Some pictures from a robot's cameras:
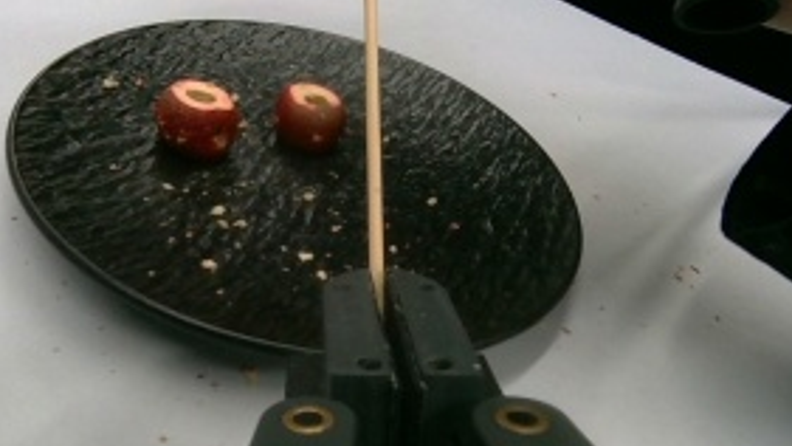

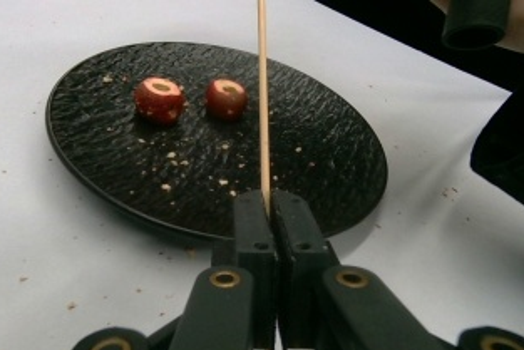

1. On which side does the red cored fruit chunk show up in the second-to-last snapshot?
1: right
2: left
2
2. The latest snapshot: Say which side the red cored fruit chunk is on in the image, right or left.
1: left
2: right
1
